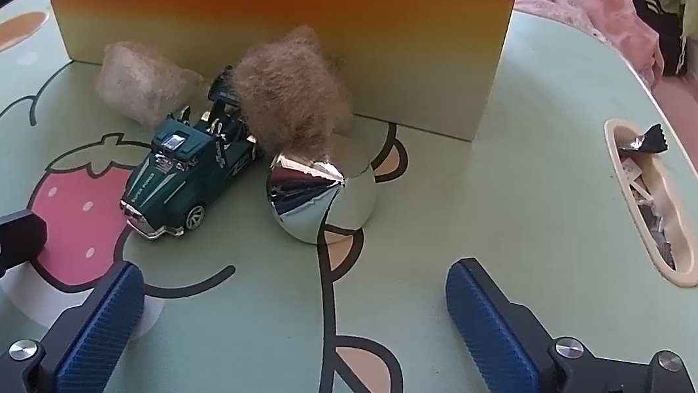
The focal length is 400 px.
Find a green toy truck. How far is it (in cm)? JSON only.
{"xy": [190, 176], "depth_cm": 12.9}
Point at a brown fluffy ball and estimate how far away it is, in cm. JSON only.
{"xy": [290, 96], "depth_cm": 12.4}
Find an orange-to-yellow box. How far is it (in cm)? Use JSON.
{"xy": [282, 21], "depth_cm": 15.8}
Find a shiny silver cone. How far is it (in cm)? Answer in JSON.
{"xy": [317, 196], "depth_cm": 12.0}
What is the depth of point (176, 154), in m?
0.129
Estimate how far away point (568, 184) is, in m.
0.146
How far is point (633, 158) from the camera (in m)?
0.163
